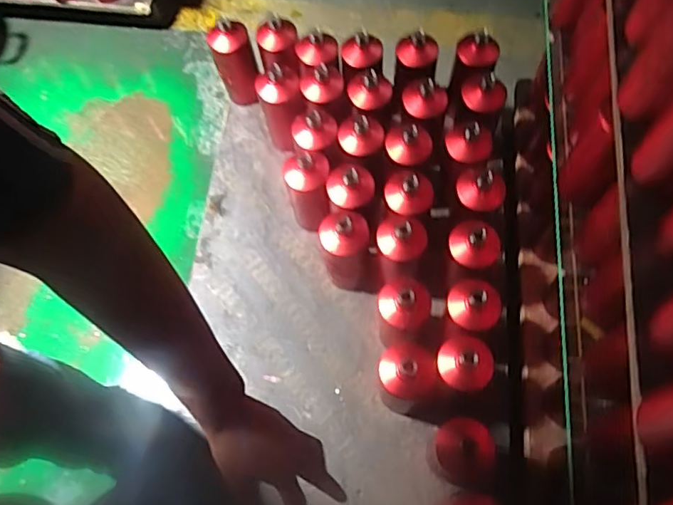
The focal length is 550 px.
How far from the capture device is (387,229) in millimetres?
913

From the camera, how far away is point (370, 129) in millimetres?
978

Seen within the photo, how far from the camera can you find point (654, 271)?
1.842ft

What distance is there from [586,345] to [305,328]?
491 mm

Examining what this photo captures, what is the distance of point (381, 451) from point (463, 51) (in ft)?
2.42

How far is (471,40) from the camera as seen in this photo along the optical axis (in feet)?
3.30

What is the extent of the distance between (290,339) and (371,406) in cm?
18.9

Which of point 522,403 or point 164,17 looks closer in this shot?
point 522,403

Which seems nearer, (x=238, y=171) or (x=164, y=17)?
(x=238, y=171)

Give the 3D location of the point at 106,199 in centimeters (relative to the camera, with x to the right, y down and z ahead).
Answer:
(-17.0, -3.9, 41.1)

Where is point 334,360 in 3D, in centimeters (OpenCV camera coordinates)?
(-0.4, 19.7, 100.1)

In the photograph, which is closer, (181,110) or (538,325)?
(538,325)

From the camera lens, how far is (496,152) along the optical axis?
1.15 meters

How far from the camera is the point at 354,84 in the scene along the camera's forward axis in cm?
100.2

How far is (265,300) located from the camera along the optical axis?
105.5 centimetres

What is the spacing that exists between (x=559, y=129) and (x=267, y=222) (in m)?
0.57

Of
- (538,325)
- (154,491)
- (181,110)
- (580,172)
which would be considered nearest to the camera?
(580,172)

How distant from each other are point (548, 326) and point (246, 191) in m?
0.65

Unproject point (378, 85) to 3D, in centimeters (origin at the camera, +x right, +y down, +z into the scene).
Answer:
(7.7, -30.5, 100.6)

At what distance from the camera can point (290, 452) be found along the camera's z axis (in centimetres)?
54.5

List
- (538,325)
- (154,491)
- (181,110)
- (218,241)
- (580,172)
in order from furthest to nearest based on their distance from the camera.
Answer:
(181,110) → (218,241) → (538,325) → (154,491) → (580,172)

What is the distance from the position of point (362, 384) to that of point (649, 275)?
0.54 metres

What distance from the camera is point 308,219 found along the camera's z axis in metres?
1.10
